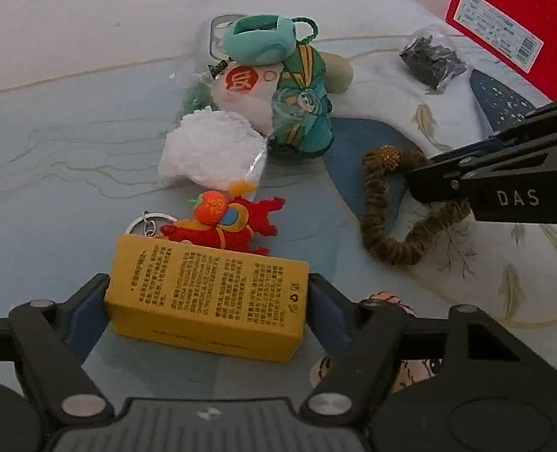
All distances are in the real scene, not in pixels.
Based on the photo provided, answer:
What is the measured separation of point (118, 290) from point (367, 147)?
172mm

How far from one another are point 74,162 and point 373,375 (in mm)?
192

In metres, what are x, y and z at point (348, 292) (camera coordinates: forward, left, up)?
(0.190, -0.032, -0.031)

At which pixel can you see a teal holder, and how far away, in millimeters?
(260, 37), 195 millimeters

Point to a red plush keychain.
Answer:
(228, 222)

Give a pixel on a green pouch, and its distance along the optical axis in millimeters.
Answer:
(301,110), 203 millimeters

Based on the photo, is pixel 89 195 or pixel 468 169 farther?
pixel 89 195

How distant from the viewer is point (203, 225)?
178mm

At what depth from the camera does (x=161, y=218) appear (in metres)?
0.193

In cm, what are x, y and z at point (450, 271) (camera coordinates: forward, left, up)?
(20.6, -9.0, -2.5)

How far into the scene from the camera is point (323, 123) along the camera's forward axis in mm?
209

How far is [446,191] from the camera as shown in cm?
18.5

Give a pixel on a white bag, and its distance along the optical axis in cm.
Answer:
(206, 150), 19.3 cm

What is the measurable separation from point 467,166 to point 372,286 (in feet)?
0.229

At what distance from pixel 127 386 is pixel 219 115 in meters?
0.134

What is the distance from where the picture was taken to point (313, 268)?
7.65 inches

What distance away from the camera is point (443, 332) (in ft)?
0.306

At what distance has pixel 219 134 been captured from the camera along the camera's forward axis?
0.198m

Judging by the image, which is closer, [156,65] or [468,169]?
[468,169]

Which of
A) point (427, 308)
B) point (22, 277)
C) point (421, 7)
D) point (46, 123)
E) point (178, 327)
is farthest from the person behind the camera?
point (421, 7)

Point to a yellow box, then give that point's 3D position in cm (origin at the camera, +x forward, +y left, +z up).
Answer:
(206,295), at (13.6, 2.3, -2.3)

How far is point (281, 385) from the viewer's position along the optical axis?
0.161m
